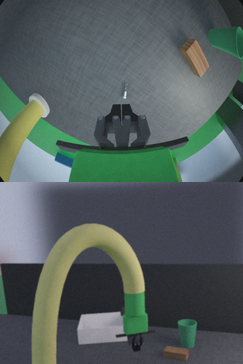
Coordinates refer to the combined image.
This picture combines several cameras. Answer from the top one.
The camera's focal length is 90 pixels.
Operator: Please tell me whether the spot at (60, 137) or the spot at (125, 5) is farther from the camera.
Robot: spot at (60, 137)
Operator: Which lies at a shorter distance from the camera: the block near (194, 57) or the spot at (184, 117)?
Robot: block near (194, 57)
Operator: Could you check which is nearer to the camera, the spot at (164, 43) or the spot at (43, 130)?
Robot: spot at (164, 43)
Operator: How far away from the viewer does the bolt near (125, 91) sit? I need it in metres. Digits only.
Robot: 0.195
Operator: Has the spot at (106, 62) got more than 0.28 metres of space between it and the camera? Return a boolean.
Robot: false
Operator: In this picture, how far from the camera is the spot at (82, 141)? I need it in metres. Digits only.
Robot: 0.312
